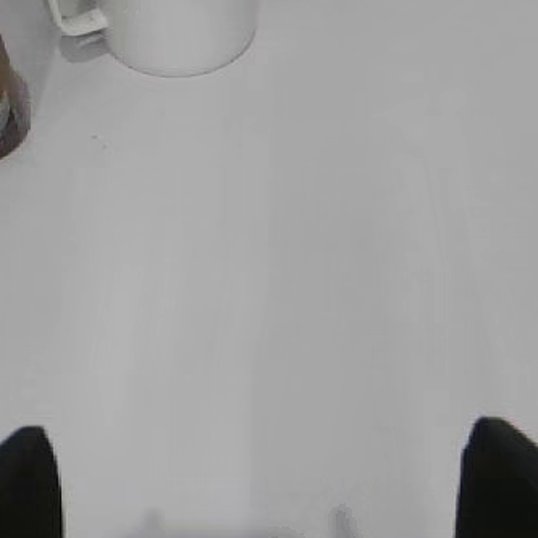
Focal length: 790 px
From the tips of the fingers, how far is it to the cup located at 173,18? Answer: Looks like 32.9 centimetres.
Current distance from fingertips to the handle located at 91,21? Answer: The fingertips are 34.9 centimetres from the handle located at 91,21.
